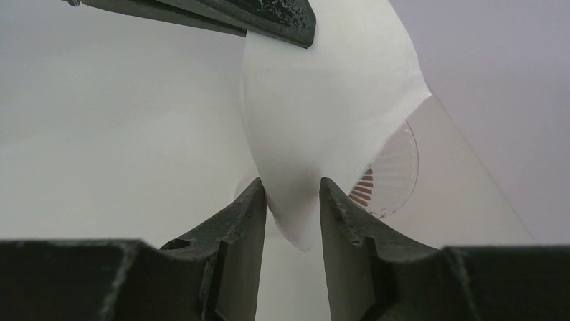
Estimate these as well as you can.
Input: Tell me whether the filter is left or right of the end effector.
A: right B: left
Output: A
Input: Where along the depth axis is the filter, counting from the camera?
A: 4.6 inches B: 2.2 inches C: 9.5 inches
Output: C
